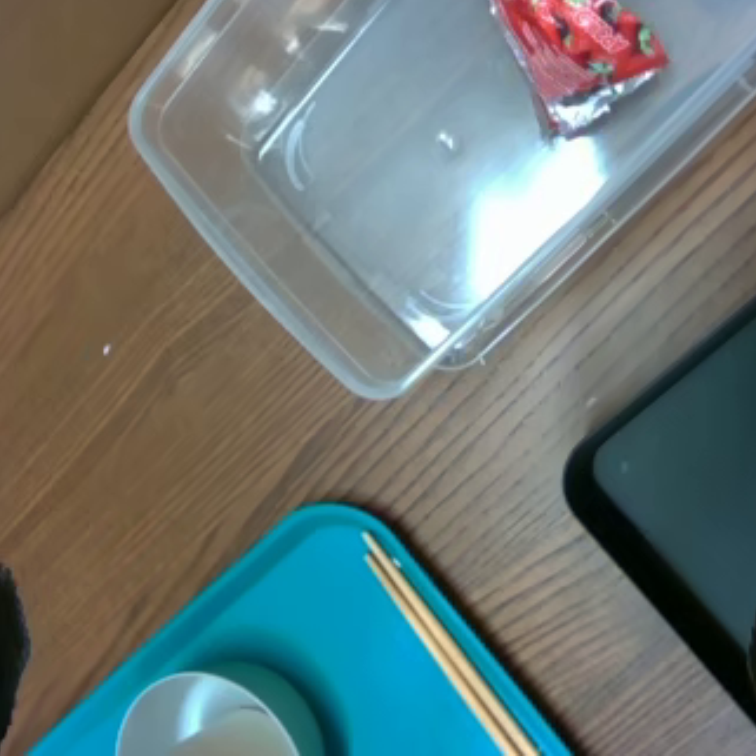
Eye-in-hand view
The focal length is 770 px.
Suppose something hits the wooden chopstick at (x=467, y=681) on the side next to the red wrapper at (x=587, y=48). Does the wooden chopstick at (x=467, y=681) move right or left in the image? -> Left.
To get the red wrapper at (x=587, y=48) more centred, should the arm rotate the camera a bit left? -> No.
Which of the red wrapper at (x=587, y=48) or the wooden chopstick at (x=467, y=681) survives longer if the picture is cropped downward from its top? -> The wooden chopstick.
